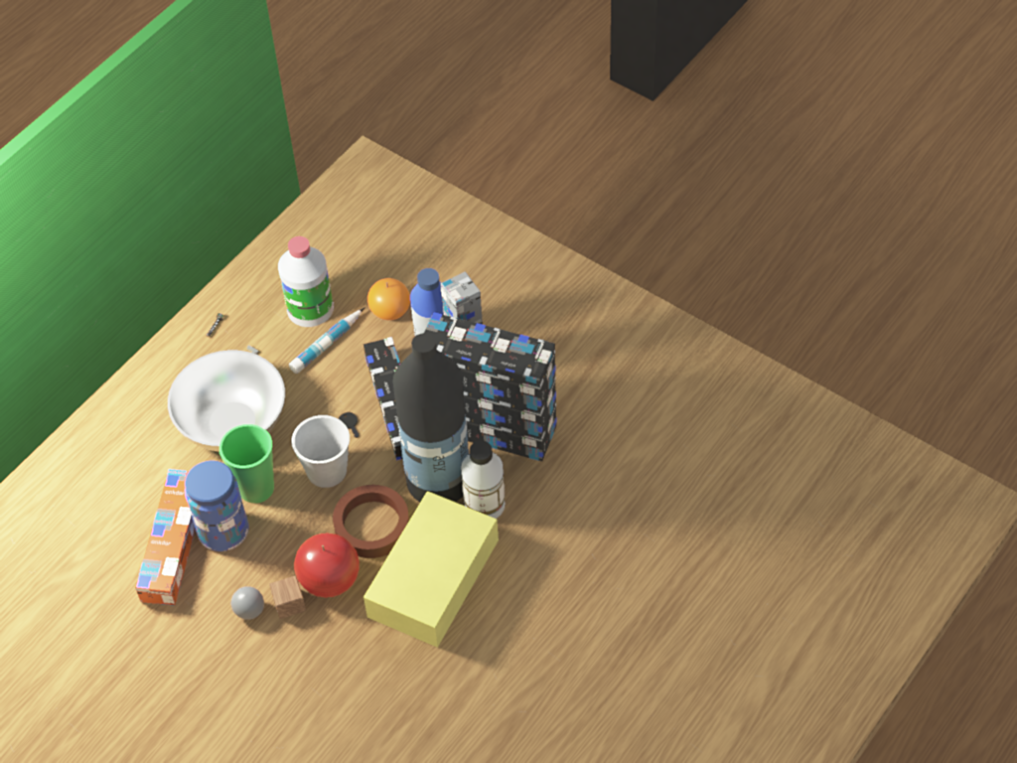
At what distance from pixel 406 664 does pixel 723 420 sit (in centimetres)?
56.4

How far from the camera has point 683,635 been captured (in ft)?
8.15

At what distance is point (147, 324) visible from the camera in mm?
3096

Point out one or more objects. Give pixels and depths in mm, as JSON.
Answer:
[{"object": "bowl", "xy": [224, 396], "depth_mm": 2719}, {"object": "bottle", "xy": [431, 420], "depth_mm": 2443}]

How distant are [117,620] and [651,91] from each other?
1779 millimetres

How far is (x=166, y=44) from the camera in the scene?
2.78m

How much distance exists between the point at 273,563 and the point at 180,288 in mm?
717

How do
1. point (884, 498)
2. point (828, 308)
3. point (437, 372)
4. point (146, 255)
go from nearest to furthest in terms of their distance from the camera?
point (437, 372)
point (884, 498)
point (146, 255)
point (828, 308)

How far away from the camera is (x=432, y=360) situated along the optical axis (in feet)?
7.85

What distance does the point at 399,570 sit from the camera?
249.1 cm

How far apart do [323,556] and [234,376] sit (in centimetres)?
36.2

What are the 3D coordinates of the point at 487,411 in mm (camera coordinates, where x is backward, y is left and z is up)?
(-2592, 29, -41)

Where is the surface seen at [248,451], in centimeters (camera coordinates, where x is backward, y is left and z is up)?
(-260.9, 35.0, -9.4)

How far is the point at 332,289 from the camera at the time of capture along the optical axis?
2.83 m

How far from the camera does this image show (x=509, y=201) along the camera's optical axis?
3727 mm

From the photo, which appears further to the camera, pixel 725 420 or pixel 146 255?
pixel 146 255

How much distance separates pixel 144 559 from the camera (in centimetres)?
253.0

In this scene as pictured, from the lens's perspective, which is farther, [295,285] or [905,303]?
[905,303]
